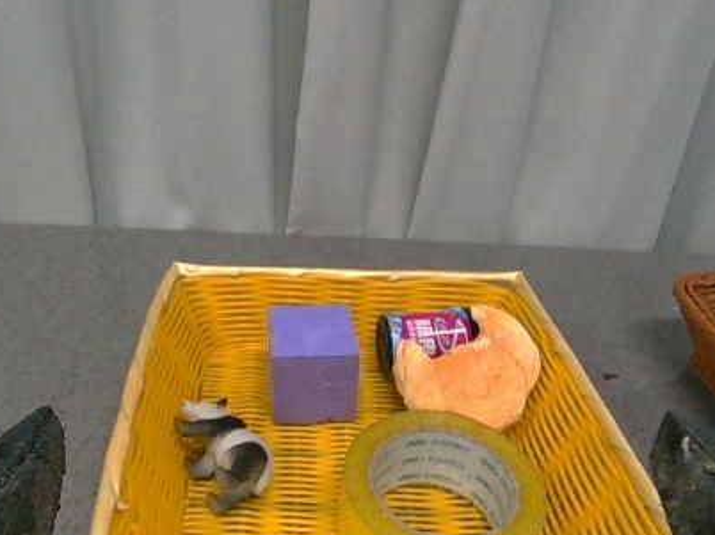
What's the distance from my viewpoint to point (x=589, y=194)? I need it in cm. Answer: 73.1 cm.
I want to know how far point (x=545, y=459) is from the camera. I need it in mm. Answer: 451 mm.
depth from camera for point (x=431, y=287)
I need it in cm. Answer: 55.9 cm.
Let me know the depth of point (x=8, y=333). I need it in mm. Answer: 537 mm.
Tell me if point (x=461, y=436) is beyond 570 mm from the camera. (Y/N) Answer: N.
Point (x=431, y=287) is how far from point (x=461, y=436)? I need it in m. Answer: 0.164 m.
